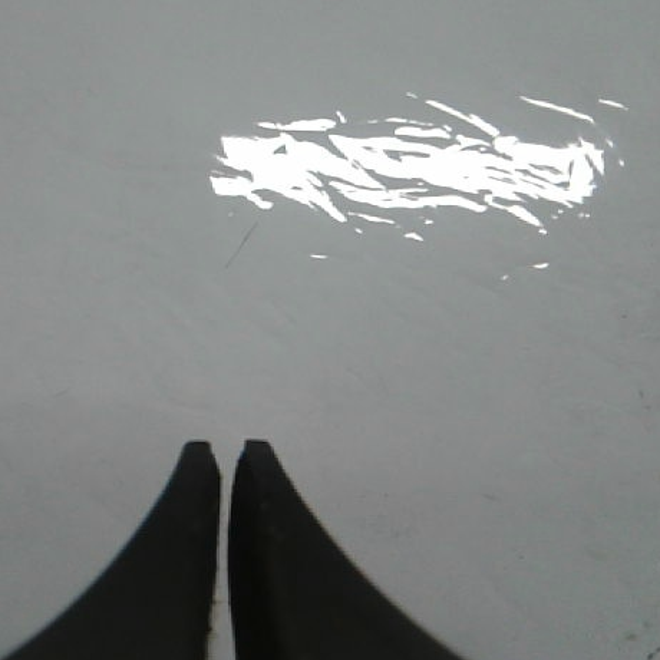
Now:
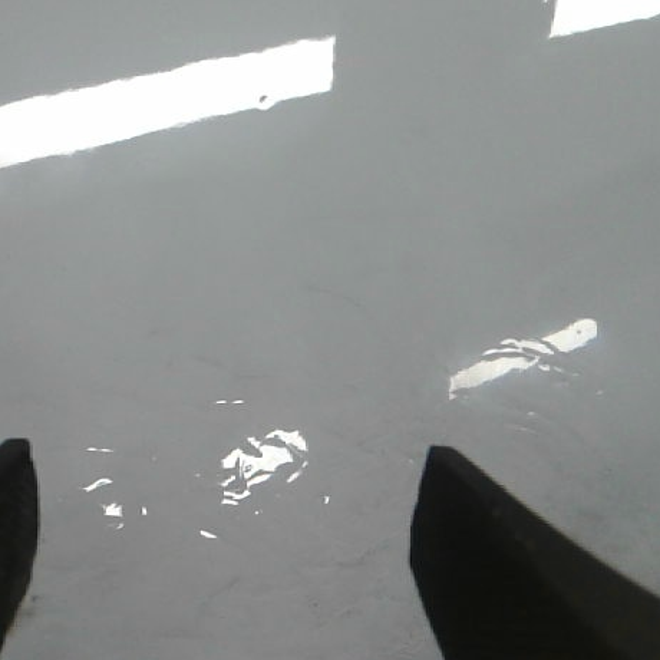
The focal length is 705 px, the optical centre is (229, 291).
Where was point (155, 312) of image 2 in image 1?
[519, 20]
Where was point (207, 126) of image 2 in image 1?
out of view
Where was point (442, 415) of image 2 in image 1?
out of view
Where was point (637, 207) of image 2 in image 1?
out of view
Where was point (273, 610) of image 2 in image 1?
[575, 300]
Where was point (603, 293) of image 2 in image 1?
out of view
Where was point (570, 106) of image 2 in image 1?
out of view
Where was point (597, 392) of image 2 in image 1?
out of view
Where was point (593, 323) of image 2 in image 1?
out of view
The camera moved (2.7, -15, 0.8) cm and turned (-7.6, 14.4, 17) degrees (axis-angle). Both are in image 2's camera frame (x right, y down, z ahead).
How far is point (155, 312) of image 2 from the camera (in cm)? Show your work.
In image 1: (519, 20)
Lens distortion: small
Without the rotation = (519, 20) rotated by (7.6, -14.4, -17) degrees = (238, -124)
Parallax in y = -124 - 312 = -436 px
Pixels from centre = -124 - 291 = -415 px
Depth = (focal length × move down - pixels from centre × move ahead) / parallax = (705 × (-15) - (-415) × 0.8) / (-436) = (-10575 - (-332)) / (-436) = -10243 / (-436) = 23.5 cm
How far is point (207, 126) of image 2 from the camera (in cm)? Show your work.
In image 1: out of view, so can't triangulate
Depth by eye ≈ 25.6 cm
